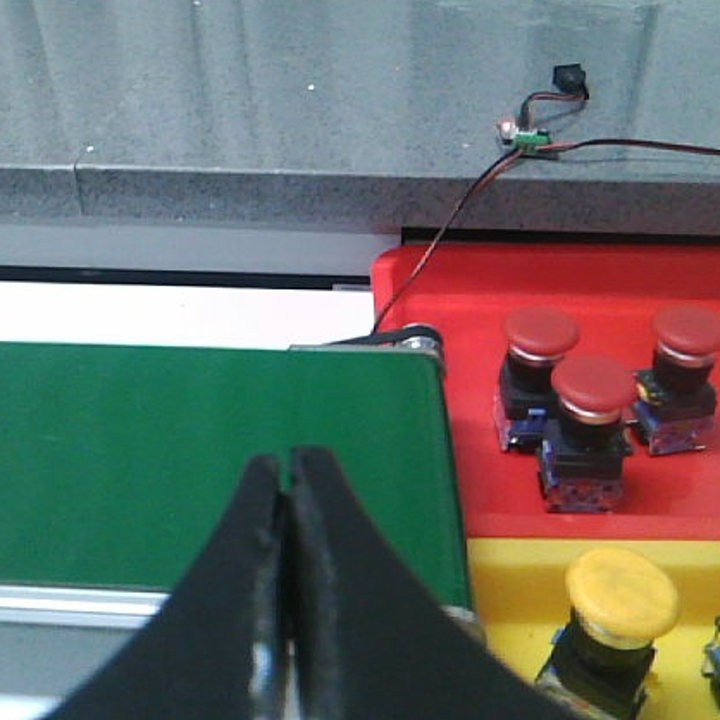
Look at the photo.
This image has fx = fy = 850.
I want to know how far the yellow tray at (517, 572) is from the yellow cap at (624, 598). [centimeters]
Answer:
Roughly 7.8 centimeters in a straight line.
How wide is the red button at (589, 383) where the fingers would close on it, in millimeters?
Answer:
About 36 millimeters, judging by the image.
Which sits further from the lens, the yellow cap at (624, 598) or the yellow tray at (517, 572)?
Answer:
The yellow tray, by depth.
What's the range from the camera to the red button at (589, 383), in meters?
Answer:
The red button at (589, 383) sits about 0.394 meters away.
